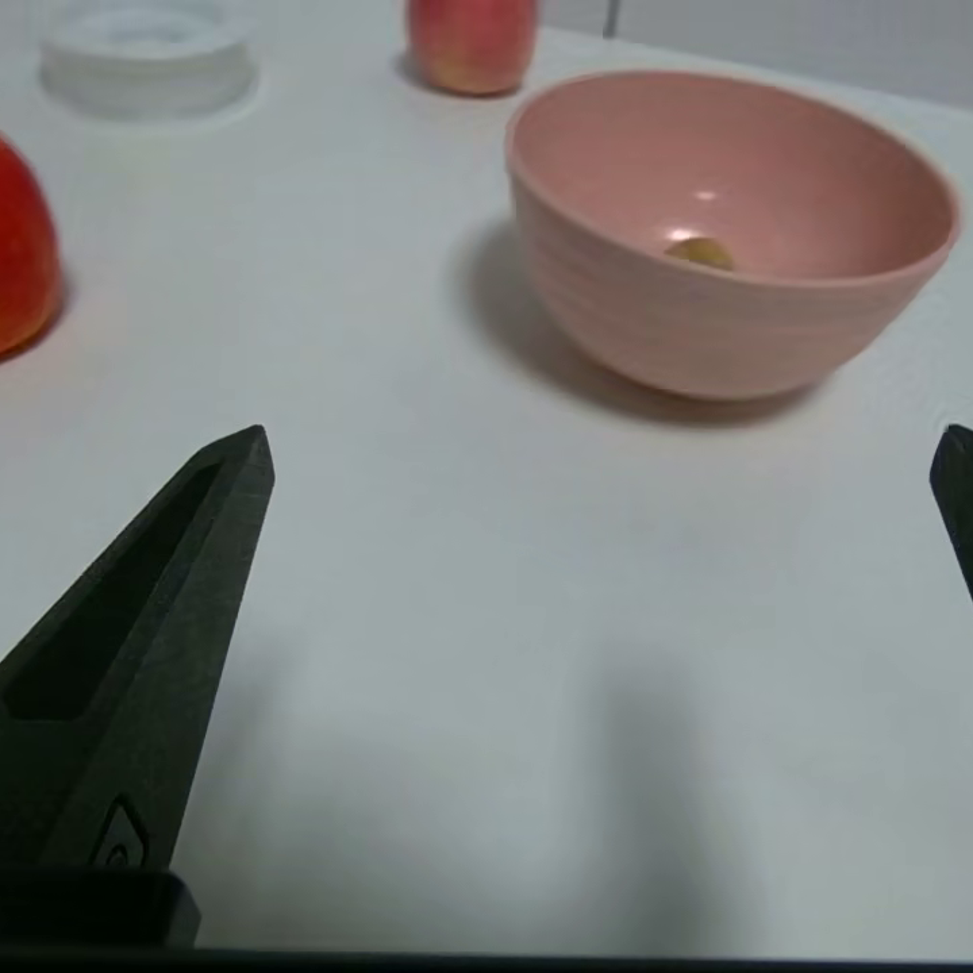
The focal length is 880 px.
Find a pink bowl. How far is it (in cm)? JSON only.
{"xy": [657, 157], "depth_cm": 35.1}
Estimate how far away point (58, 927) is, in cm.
5.5
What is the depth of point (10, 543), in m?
0.24
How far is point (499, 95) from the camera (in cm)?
48.7
